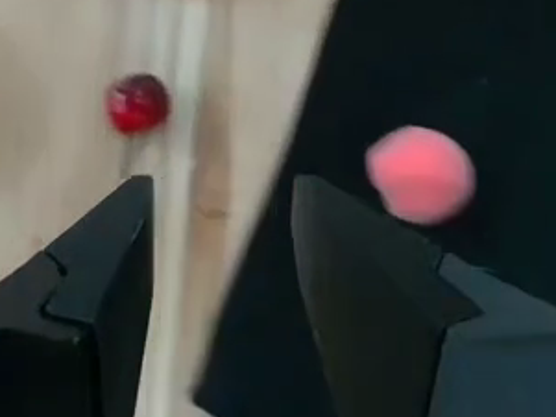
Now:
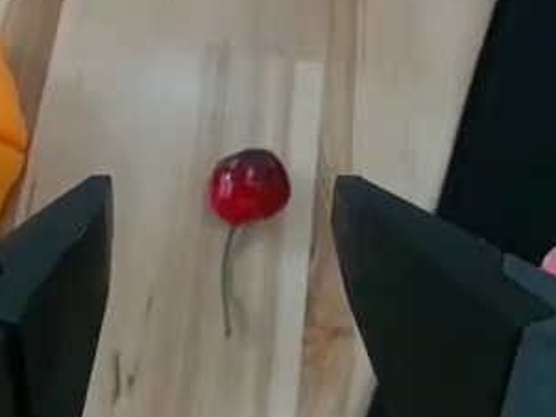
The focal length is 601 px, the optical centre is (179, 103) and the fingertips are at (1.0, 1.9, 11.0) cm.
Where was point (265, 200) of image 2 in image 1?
[152, 114]
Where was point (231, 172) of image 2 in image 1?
[125, 93]
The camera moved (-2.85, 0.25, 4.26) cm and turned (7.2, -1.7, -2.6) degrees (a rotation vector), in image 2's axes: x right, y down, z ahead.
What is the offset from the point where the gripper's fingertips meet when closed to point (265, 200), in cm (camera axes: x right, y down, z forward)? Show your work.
In image 1: (152, 114)
Lens distortion: small
With the camera's turn undone = (152, 114) rotated by (-7.2, 1.7, 2.6) degrees = (167, 189)
Disparity in x = 167 - 265 = -98 px
Pixels from centre = 167 - 179 = -12 px
Depth = (focal length * move right - pixels from centre * move ahead) / disparity = (601 * (-2.85) - (-12) * 4.26) / (-98) = (-1712.85 - (-51.12)) / (-98) = -1661.73 / (-98) = 17.0 cm
Right of the camera = (x - centre x) * depth / focal length = (265 - 179) * 17.0 / 601 = 2.4 cm
Down from the camera = (y - centre y) * depth / focal length = (200 - 103) * 17.0 / 601 = 2.7 cm
Offset = (right, down, depth) - fingertips = (2.4, 2.7, 17.0) - (1.0, 1.9, 11.0) = (1.4, 0.8, 6.0) cm
Between the fingers? no
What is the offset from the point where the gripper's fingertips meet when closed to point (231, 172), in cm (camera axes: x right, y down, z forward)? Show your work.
In image 1: (125, 93)
Lens distortion: small
With the camera's turn undone = (125, 93) rotated by (-7.2, 1.7, 2.6) degrees = (141, 167)
Disparity in x = 141 - 231 = -90 px
Pixels from centre = 141 - 179 = -38 px
Depth = (focal length * move right - pixels from centre * move ahead) / disparity = (601 * (-2.85) - (-38) * 4.26) / (-90) = (-1712.85 - (-161.88)) / (-90) = -1550.97 / (-90) = 17.2 cm
Right of the camera = (x - centre x) * depth / focal length = (231 - 179) * 17.2 / 601 = 1.5 cm
Down from the camera = (y - centre y) * depth / focal length = (172 - 103) * 17.2 / 601 = 2.0 cm
Offset = (right, down, depth) - fingertips = (1.5, 2.0, 17.2) - (1.0, 1.9, 11.0) = (0.5, 0.1, 6.2) cm
Between the fingers? no
